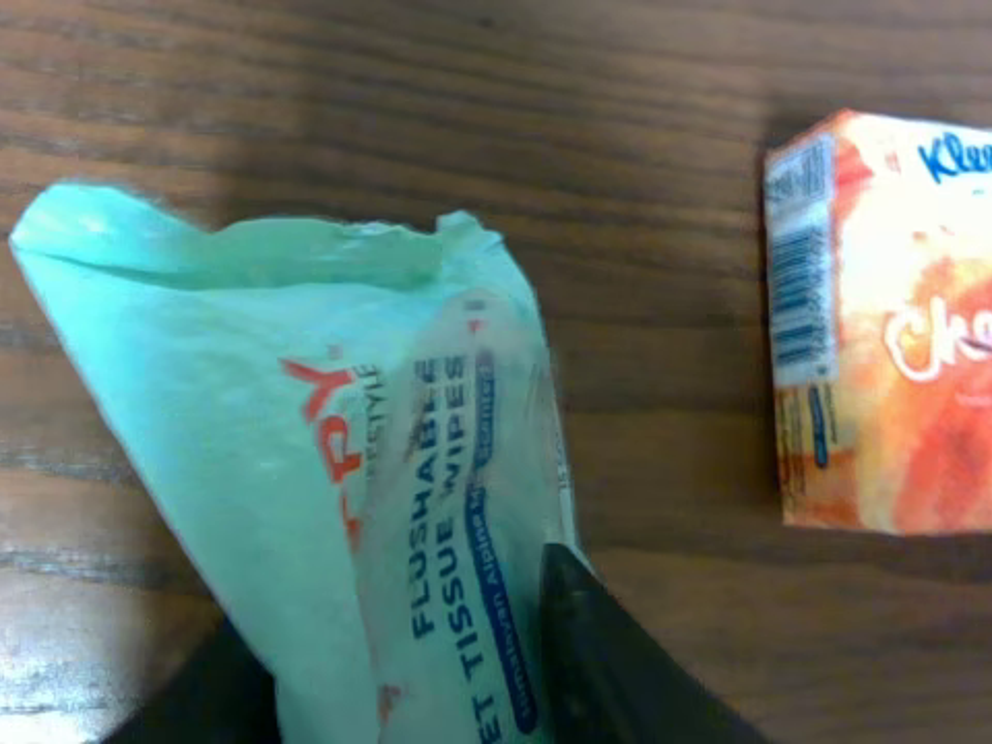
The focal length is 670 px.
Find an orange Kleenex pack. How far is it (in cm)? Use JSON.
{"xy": [926, 329], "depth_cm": 11.0}
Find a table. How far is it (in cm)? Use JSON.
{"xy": [366, 125], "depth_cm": 12.1}
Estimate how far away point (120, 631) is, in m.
0.10
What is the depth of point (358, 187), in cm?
11.9
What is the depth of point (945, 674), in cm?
13.8
